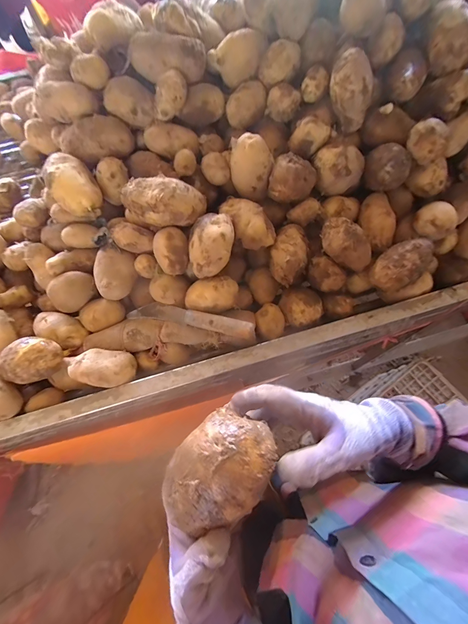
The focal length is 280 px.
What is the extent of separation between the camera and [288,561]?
392 mm

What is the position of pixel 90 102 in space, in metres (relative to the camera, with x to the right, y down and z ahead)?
(-0.224, -0.328, 0.431)

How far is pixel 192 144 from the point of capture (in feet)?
1.474

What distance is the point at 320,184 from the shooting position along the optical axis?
439 millimetres

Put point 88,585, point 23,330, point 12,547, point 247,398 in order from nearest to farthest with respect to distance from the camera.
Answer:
point 247,398 < point 23,330 < point 88,585 < point 12,547

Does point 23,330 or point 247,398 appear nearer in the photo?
point 247,398

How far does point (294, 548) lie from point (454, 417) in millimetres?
294

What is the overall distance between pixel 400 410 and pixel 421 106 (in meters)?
0.448

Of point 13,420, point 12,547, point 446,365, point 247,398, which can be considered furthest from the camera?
point 446,365

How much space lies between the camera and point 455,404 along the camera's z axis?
0.296 m

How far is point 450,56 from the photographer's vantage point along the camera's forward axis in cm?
38.0

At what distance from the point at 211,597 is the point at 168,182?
45.5 centimetres

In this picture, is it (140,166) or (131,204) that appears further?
(140,166)

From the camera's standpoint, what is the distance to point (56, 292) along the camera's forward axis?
0.415 metres

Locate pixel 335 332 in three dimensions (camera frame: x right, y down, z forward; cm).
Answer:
(15.4, 3.1, 42.0)

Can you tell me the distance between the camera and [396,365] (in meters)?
1.176

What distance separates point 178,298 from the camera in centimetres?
43.4

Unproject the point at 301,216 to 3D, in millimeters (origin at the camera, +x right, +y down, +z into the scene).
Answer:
(109, -153, 440)

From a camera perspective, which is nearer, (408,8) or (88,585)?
(408,8)

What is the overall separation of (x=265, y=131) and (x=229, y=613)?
2.031ft

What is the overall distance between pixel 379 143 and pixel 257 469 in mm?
489

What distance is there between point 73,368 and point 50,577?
3.237 ft

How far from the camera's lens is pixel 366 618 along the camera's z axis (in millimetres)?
191
